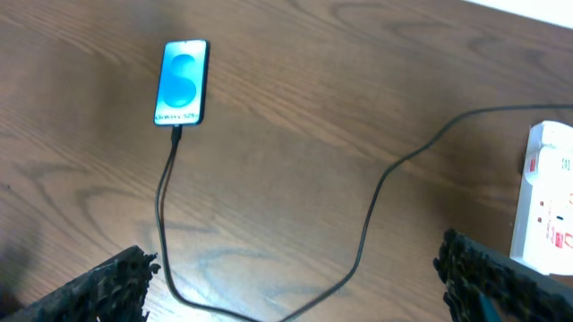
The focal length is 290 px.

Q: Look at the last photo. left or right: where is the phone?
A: left
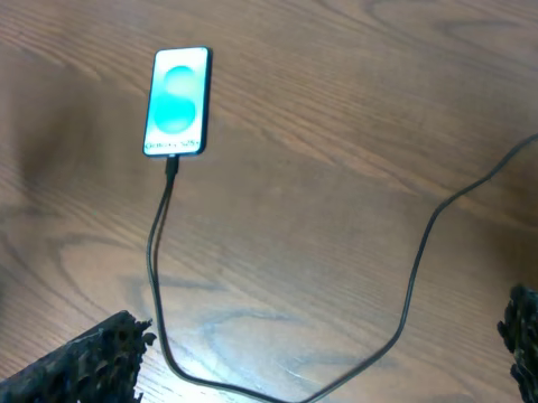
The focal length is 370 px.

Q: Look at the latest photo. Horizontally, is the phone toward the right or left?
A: left
